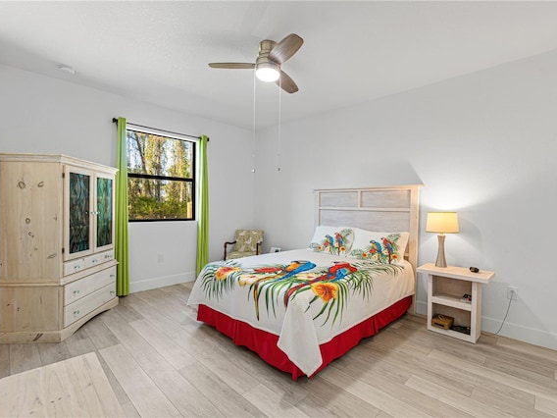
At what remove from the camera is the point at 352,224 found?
4088mm

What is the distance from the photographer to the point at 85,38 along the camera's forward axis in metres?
2.64

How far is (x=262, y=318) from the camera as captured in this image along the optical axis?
7.93ft

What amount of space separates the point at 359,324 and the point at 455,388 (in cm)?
83

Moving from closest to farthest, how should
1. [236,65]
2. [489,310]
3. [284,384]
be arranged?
[284,384] → [236,65] → [489,310]

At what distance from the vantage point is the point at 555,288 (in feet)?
8.55

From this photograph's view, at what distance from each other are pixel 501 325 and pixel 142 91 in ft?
16.2

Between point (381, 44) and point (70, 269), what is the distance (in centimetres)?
364

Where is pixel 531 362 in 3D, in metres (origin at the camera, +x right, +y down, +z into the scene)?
(2.15, 1.30, 2.38)

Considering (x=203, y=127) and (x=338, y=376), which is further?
(x=203, y=127)

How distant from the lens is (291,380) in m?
2.17

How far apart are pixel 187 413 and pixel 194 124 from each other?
13.3 feet

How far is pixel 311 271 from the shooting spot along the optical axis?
114 inches

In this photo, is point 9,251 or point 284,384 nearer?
point 284,384

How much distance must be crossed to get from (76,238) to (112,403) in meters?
2.60

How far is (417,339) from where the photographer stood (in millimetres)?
2832

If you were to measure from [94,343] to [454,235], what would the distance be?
3818mm

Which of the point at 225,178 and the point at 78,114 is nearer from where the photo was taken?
the point at 78,114

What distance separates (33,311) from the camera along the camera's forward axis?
110 inches

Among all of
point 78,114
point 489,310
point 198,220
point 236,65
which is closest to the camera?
point 236,65

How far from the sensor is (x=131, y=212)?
4303 mm

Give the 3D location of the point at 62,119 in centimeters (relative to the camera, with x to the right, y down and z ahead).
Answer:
(-257, -107, 359)

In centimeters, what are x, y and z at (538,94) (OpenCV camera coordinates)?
(251, -110, 270)
